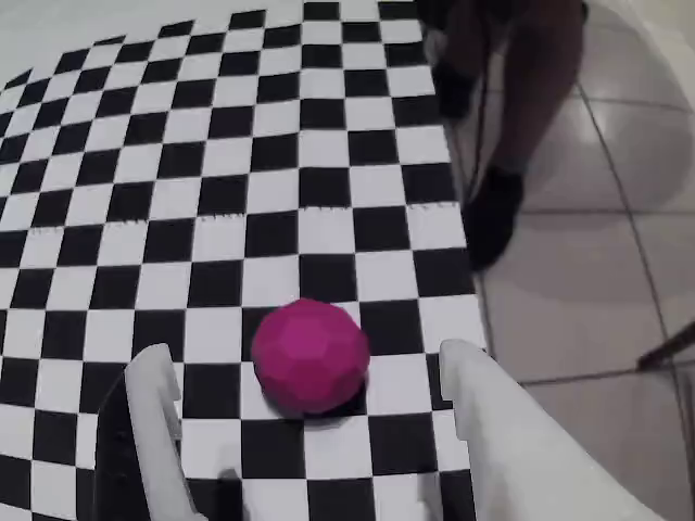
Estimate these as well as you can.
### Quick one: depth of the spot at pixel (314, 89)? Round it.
About 26cm from the camera.

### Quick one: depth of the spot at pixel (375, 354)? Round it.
About 19cm from the camera.

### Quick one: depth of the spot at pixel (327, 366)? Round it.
About 16cm from the camera.

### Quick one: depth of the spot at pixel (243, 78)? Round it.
About 26cm from the camera.

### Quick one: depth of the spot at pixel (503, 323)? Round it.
About 80cm from the camera.

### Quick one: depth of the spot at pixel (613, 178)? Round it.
About 97cm from the camera.

